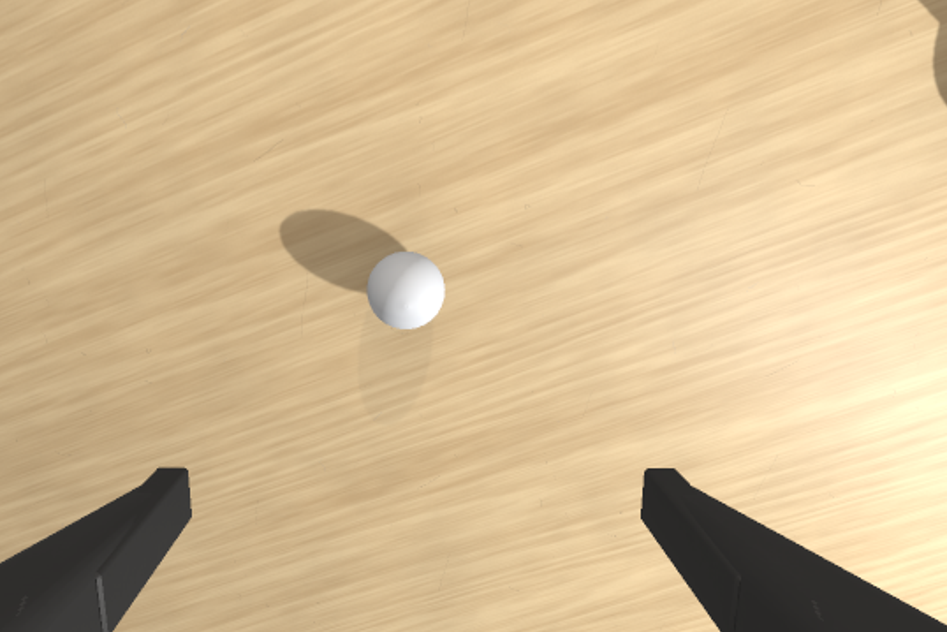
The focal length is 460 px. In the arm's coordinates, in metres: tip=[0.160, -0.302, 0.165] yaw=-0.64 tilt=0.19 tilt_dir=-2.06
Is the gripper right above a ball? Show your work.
Ball: pixel (405, 289)
Where the gripper would land: (407, 299)
Error right in the image ~ -0.001 m
Error up in the image ~ 0.004 m
Image right, in the arm's axes = (cos(yaw), sin(yaw)) = (cos(-0.64), sin(-0.64)) = (0.802, -0.597)
Image up, in the arm's axes = (-sin(yaw), cos(yaw)) = (0.597, 0.802)
Move = error right * image right + error up * image up = -0.001 * (0.802, -0.597) + 0.004 * (0.597, 0.802) = (0.002, 0.004) m
New position = tip + move = (0.160, -0.302) + (0.002, 0.004) = (0.162, -0.298) m
Distance to move = sqrt(0.002**2 + 0.004**2) = 0.004 m
Lined up (within 0.02 m)? 0.004 < 0.02, so yes
